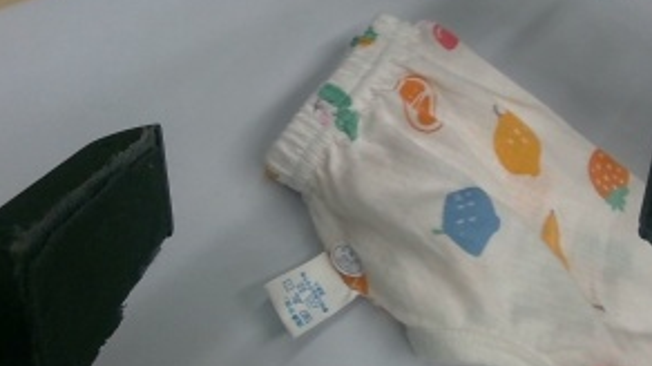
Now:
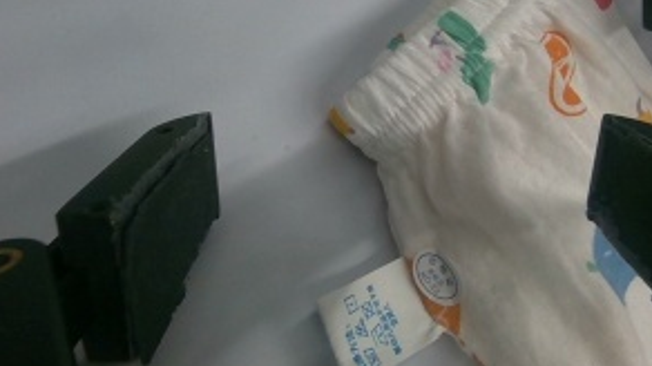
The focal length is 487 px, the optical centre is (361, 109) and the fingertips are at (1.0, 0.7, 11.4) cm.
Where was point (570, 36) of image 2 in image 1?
[425, 76]
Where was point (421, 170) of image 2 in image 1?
[322, 191]
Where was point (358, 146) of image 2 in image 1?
[286, 184]
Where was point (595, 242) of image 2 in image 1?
[444, 215]
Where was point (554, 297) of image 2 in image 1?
[421, 257]
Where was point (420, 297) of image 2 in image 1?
[340, 275]
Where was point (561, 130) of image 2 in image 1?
[412, 146]
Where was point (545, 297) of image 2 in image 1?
[416, 258]
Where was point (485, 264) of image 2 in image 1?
[375, 244]
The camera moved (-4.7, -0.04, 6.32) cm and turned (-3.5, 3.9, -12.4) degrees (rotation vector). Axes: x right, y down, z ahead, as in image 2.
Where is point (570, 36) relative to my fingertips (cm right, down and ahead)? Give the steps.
In image 1: (425, 76)
Lens distortion: small
Without the rotation = (425, 76) rotated by (3.5, -3.9, 12.4) degrees = (401, 57)
Parallax in x = 401 - 570 = -169 px
Pixels from centre = 401 - 361 = 40 px
Depth = (focal length · move right - pixels from centre · move ahead) / parallax = (487 · (-4.7) - 40 · 6.32) / (-169) = (-2288.9 - 252.8) / (-169) = -2541.7 / (-169) = 15.0 cm
Right of the camera = (x - centre x) · depth / focal length = (570 - 361) · 15.0 / 487 = 6.4 cm
Down from the camera = (y - centre y) · depth / focal length = (36 - 109) · 15.0 / 487 = -2.2 cm
From the fingertips = (right, down, depth) - fingertips = (6.4, -2.2, 15.0) - (1.0, 0.7, 11.4) = (5.4, -2.9, 3.6) cm
Is that point where the fingertips would close? no
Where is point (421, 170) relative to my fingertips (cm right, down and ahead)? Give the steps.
In image 1: (322, 191)
Lens distortion: small
Without the rotation = (322, 191) rotated by (3.5, -3.9, 12.4) degrees = (276, 148)
Parallax in x = 276 - 421 = -145 px
Pixels from centre = 276 - 361 = -85 px
Depth = (focal length · move right - pixels from centre · move ahead) / parallax = (487 · (-4.7) - (-85) · 6.32) / (-145) = (-2288.9 - (-537.2)) / (-145) = -1751.7 / (-145) = 12.1 cm
Right of the camera = (x - centre x) · depth / focal length = (421 - 361) · 12.1 / 487 = 1.5 cm
Down from the camera = (y - centre y) · depth / focal length = (170 - 109) · 12.1 / 487 = 1.5 cm
From the fingertips = (right, down, depth) - fingertips = (1.5, 1.5, 12.1) - (1.0, 0.7, 11.4) = (0.5, 0.8, 0.7) cm
Is that point where the fingertips would close? yes
